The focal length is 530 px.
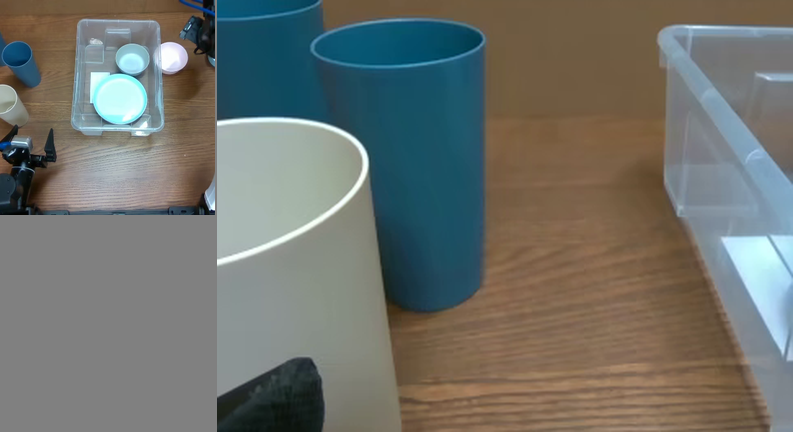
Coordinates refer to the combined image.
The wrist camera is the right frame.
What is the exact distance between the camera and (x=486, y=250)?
0.405 metres

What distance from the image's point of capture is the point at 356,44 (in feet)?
1.038

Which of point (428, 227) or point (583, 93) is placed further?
point (583, 93)

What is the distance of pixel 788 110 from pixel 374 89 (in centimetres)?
36.0

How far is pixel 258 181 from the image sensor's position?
0.707 ft

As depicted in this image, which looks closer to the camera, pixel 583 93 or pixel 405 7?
pixel 405 7

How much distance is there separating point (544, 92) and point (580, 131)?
67 mm

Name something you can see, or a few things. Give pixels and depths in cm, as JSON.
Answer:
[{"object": "container", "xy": [715, 100], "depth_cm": 29.4}]

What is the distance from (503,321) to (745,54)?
0.293 m

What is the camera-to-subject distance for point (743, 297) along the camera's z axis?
0.943ft

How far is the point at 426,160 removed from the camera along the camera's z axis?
0.285m

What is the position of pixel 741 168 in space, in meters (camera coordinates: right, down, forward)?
(0.113, -0.023, 0.240)

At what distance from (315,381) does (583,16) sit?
1.709 feet

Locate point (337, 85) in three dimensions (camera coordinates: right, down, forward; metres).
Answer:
(-0.080, -0.064, 0.271)

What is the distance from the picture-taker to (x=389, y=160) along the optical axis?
0.285 m

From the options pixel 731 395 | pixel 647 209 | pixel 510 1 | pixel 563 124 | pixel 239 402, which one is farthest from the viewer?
pixel 563 124

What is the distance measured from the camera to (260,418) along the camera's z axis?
0.277ft

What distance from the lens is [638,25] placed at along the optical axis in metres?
0.552
